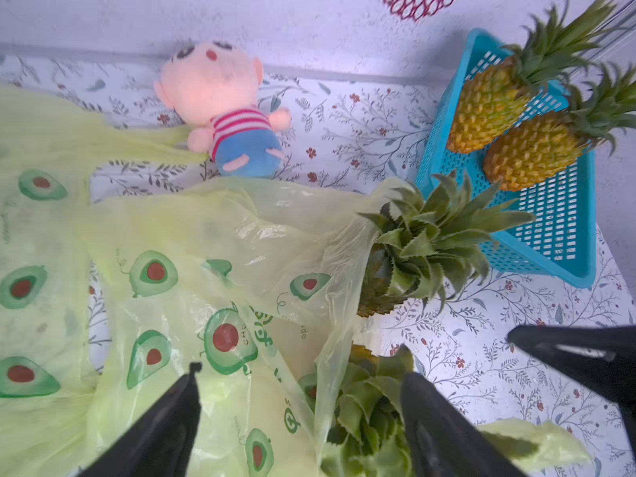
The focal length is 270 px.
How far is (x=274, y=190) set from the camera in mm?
362

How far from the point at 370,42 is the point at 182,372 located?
53.1cm

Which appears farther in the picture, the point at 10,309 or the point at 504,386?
the point at 504,386

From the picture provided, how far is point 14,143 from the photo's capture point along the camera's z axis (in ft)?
0.935

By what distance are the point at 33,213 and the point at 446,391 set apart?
527 mm

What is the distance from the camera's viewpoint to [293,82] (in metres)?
0.422

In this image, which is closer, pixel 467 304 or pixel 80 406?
pixel 80 406

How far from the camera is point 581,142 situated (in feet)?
1.280

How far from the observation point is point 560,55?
35.6 centimetres

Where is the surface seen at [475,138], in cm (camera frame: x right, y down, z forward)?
(25.8, -15.4, 44.8)

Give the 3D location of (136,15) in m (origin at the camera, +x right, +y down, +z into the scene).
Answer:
(-0.228, -0.263, 0.323)

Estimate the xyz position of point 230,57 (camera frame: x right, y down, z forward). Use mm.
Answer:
(-100, -193, 297)

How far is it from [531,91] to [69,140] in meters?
0.609

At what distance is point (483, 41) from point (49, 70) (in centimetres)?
63.1

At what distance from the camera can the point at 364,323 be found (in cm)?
34.8

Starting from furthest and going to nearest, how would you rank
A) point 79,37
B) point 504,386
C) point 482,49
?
point 482,49 → point 504,386 → point 79,37

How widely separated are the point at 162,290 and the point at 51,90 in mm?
273

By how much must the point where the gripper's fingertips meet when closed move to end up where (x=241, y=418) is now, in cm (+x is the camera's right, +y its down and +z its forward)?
(-7.6, 12.5, 17.9)

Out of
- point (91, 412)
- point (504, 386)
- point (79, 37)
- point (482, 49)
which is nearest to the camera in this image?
point (91, 412)

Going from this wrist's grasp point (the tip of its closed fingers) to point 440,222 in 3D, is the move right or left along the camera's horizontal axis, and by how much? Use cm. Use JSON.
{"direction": "right", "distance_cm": 9.5}

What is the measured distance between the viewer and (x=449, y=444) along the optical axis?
6.9cm

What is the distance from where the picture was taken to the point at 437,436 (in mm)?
74

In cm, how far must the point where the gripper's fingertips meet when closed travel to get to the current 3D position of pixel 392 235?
13.2

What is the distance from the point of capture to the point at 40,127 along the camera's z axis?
0.975 ft

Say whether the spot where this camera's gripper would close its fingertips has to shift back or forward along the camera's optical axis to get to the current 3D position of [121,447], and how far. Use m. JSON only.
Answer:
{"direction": "back", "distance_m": 0.033}

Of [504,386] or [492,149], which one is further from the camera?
[492,149]

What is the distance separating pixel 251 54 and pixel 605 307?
28.57 inches
